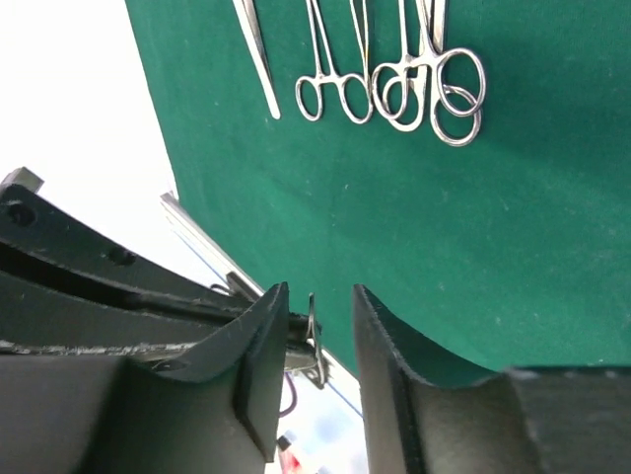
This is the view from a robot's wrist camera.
Q1. Is the spot at pixel (590, 344) less than 5.5 inches from the camera?
A1. No.

Q2. Is the spot at pixel (93, 328) less than 11 inches from the camera?
A2. Yes.

Q3. Is the spot at pixel (450, 111) less than 3.1 inches from the camera?
A3. No.

Q4. Is the spot at pixel (63, 255) less than 3 inches from the camera?
A4. No.

Q5. Is the spot at pixel (414, 45) less than 20 inches from the camera?
A5. Yes.

